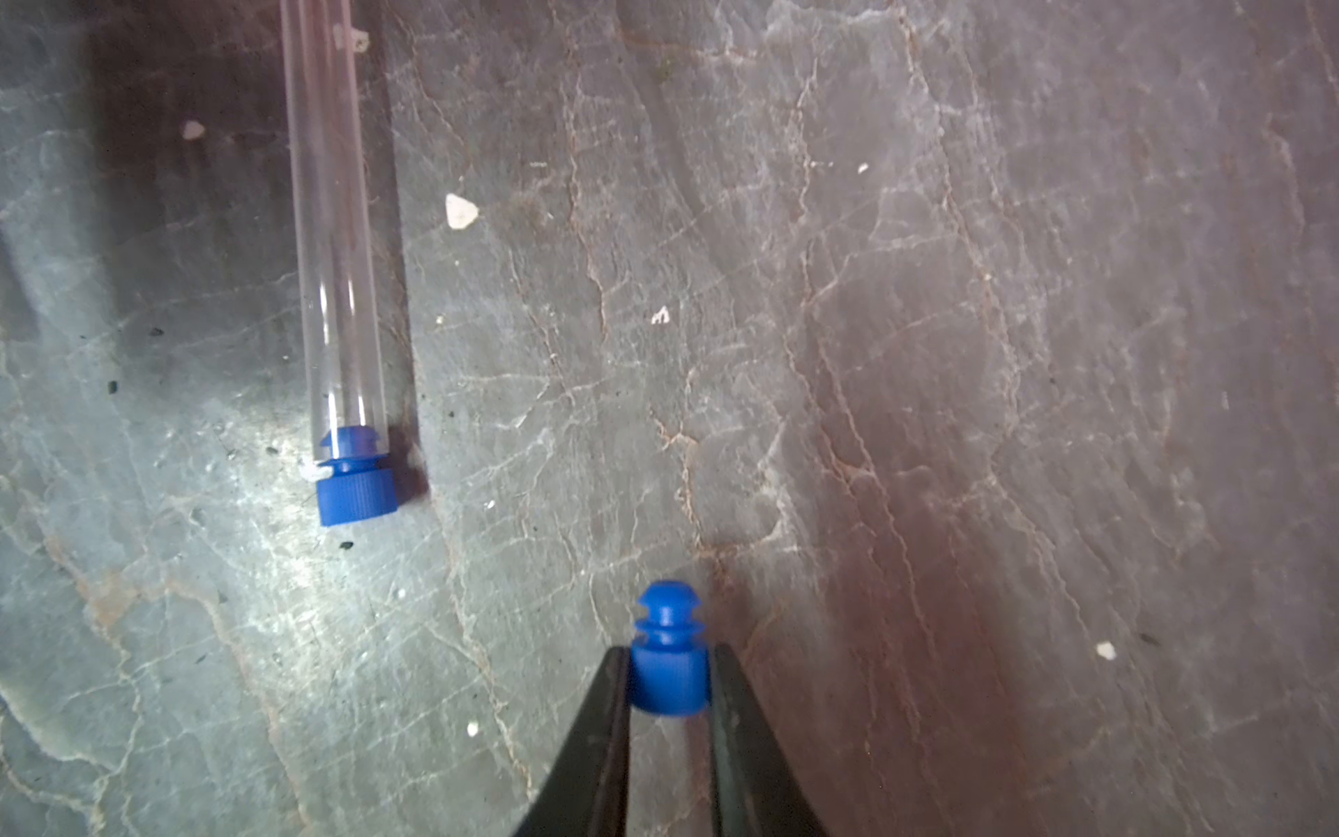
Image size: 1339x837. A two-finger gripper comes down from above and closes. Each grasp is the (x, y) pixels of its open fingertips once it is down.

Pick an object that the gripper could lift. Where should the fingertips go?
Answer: [[283, 491], [444, 453]]

